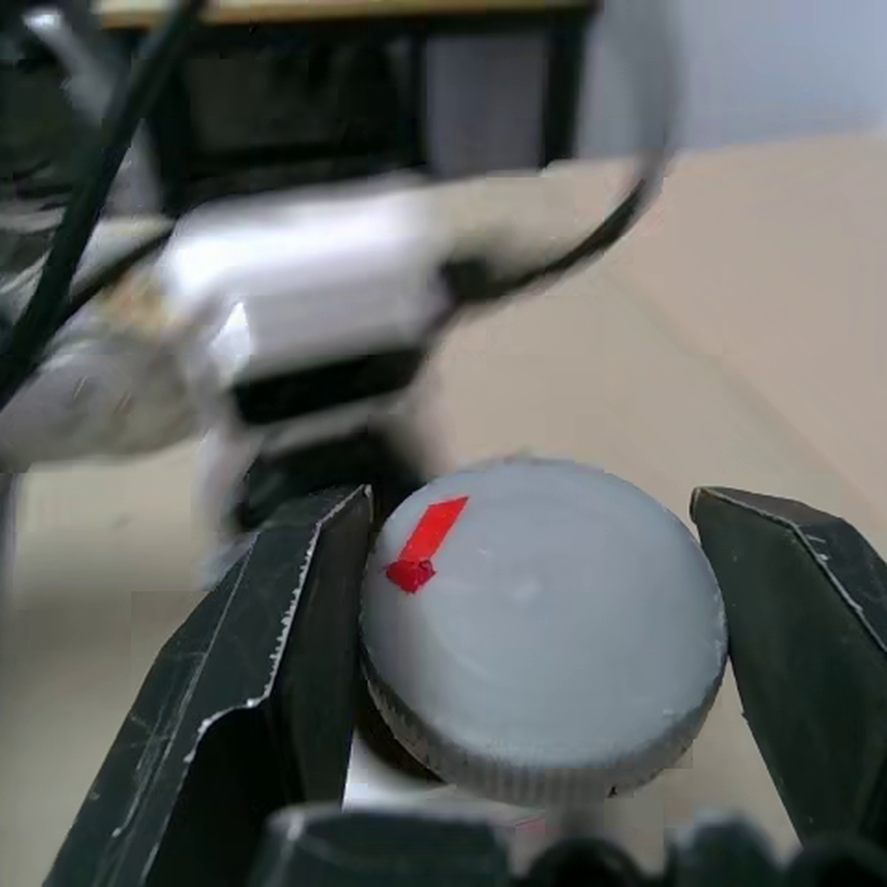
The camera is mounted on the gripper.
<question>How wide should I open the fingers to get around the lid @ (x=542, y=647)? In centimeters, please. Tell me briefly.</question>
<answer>Measured across, the lid @ (x=542, y=647) comes to 4.3 cm.</answer>
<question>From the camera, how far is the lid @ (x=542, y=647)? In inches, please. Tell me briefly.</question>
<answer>The camera is separated from the lid @ (x=542, y=647) by 3.2 in.</answer>
